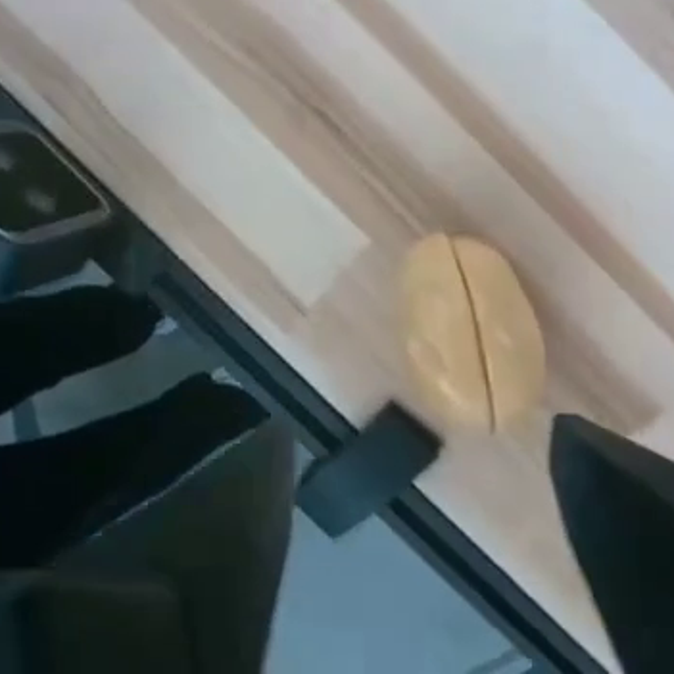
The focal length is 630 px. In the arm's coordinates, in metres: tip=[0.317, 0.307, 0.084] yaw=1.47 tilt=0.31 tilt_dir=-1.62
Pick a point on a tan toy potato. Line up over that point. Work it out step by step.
Tan toy potato: at (475, 350)
Where the gripper would land: (473, 331)
Error right in the image ≈ 0.001 m
Error up in the image ≈ -0.005 m
Image right, in the arm's axes = (cos(yaw), sin(yaw)) = (cos(1.47), sin(1.47)) = (0.101, 0.995)
Image up, in the arm's axes = (-sin(yaw), cos(yaw)) = (-0.995, 0.101)
Move = error right × image right + error up × image up = 0.001 × (0.101, 0.995) + (-0.005) × (-0.995, 0.101) = (0.005, 0.000) m
Target = tip + move = (0.317, 0.307) + (0.005, 0.000) = (0.322, 0.307) m
Distance to move = √(0.005² + 0.000²) = 0.005 m
Lined up already (within 0.02 m)? 0.005 < 0.02, so yes
